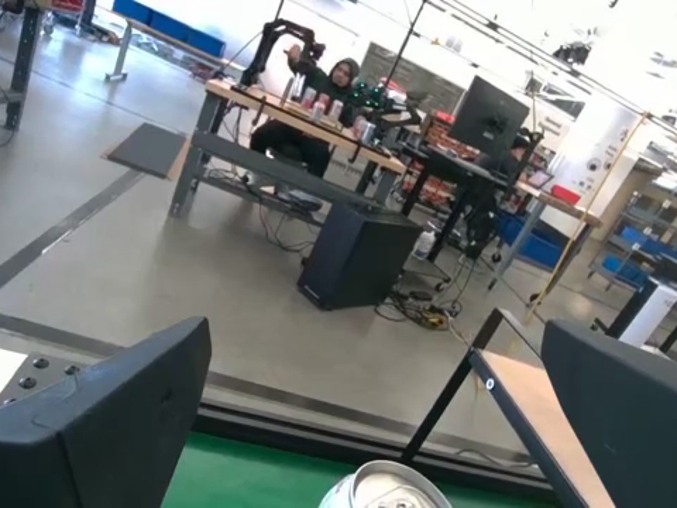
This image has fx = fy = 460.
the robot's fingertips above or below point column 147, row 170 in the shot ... Below
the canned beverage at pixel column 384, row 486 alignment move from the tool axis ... Right: 27 mm, down: 238 mm
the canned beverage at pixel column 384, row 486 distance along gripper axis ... 181 mm
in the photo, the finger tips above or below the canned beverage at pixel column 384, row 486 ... Above
